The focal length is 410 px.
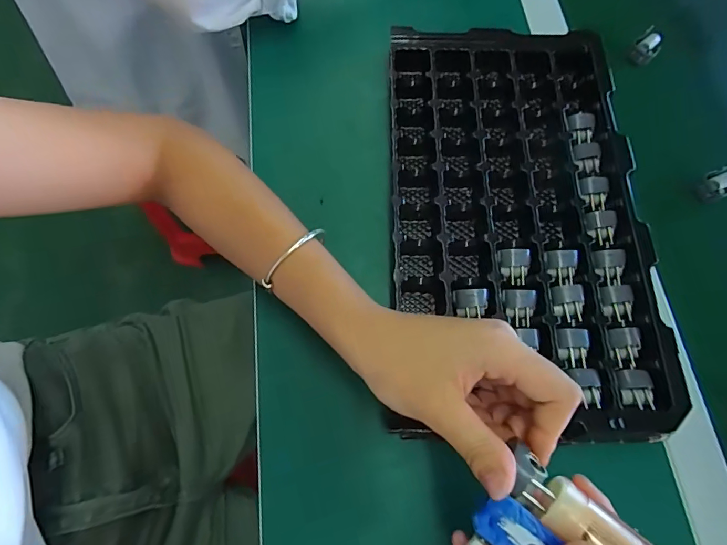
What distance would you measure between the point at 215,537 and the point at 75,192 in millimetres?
350

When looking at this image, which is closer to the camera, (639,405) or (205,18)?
(639,405)

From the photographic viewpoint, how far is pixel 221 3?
0.366 meters

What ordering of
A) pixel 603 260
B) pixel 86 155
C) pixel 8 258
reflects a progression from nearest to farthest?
pixel 86 155
pixel 603 260
pixel 8 258

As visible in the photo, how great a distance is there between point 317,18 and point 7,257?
41.21 inches

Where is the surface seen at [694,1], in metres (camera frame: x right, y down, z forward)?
(0.986, -0.806, 1.226)

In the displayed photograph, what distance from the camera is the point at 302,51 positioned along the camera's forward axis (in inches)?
16.90

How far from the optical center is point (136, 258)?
1082mm

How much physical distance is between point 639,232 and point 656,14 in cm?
147.2

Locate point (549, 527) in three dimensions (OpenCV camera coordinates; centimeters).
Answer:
(8.9, 12.1, 19.6)

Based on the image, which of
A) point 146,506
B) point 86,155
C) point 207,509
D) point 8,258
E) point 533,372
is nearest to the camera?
point 533,372

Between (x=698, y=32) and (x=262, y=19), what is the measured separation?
57.68 inches

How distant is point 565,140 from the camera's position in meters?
0.358

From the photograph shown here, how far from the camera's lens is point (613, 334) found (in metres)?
0.308

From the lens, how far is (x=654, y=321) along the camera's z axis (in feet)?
1.003

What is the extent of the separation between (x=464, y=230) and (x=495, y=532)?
230 millimetres

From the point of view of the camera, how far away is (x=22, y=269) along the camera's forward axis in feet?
3.366

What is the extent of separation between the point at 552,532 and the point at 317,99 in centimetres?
39.5

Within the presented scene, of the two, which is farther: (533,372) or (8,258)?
(8,258)

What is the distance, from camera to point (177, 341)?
0.490m

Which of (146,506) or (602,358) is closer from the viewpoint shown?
(602,358)

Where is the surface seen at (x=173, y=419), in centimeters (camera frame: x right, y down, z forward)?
(-20.1, 15.5, 43.4)

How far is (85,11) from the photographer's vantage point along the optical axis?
0.552 m
